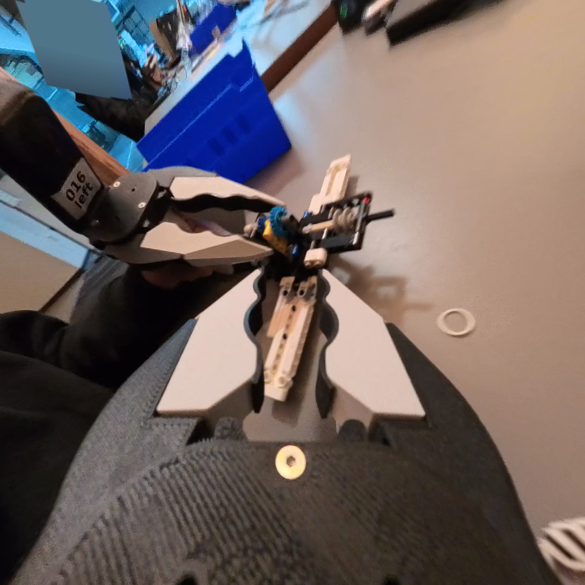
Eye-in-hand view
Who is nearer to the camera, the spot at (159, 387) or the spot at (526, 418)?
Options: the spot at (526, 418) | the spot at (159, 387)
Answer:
the spot at (159, 387)
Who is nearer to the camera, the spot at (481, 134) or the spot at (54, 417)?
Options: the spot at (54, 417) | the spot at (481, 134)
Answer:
the spot at (481, 134)
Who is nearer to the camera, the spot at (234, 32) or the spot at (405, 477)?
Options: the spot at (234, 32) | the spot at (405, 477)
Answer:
the spot at (405, 477)
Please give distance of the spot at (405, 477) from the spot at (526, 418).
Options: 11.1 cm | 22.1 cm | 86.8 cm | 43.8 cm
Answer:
11.1 cm
